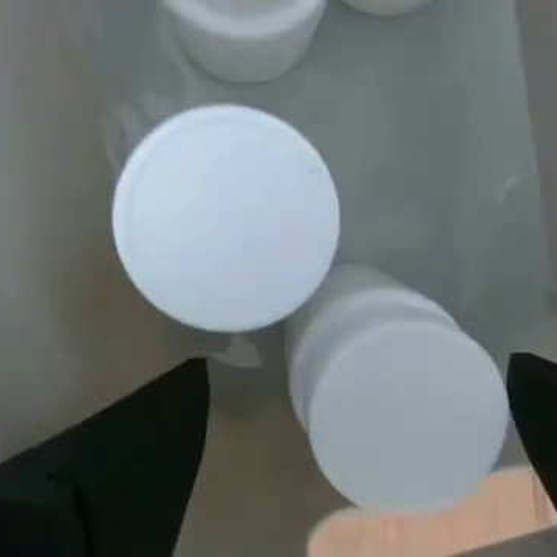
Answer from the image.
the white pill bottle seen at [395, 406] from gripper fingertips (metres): 0.027
